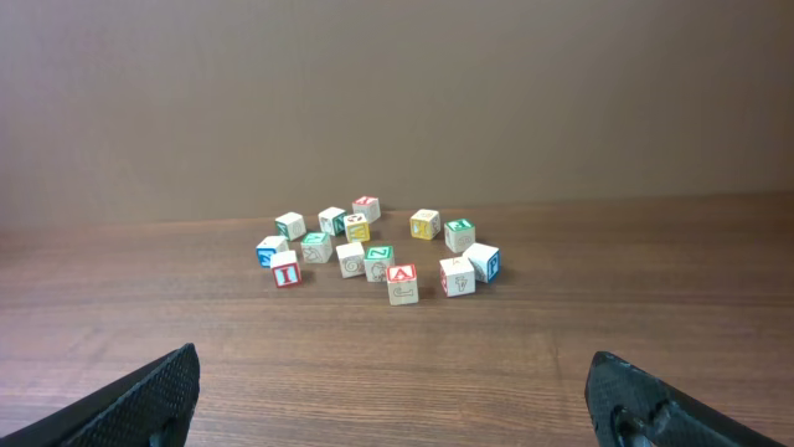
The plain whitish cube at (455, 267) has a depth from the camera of 419 millimetres.
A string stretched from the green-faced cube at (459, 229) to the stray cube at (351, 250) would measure 134 millimetres.
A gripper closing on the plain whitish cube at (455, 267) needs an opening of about 34 millimetres.
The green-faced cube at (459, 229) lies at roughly 497 millimetres from the camera.
